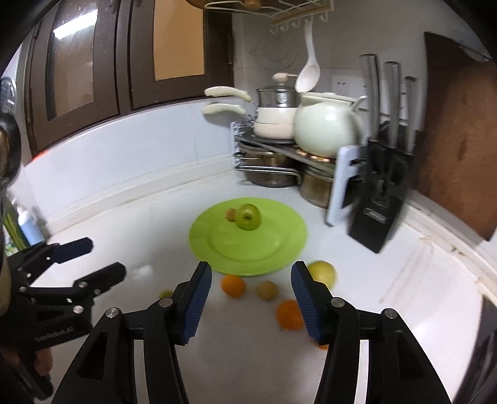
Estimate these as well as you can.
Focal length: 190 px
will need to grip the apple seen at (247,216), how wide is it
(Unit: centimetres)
4.8cm
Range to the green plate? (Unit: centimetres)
33.3cm
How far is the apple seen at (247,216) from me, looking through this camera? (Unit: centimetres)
36.0cm
